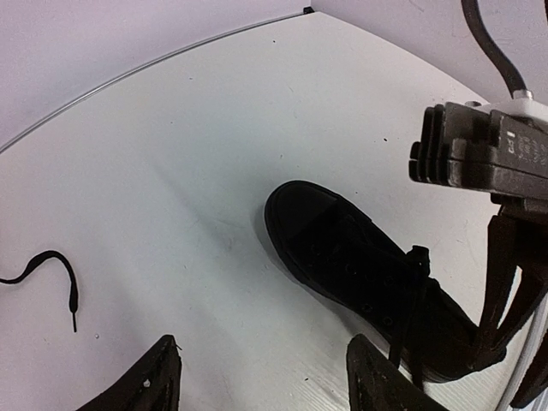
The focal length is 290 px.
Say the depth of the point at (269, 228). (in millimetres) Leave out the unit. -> 258
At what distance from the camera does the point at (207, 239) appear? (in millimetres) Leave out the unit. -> 281
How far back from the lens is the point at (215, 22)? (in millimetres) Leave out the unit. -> 566
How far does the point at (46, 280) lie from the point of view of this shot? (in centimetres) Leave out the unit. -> 24.1
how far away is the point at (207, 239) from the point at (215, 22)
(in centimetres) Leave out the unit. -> 52.5
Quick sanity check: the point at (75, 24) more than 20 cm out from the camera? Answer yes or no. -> yes
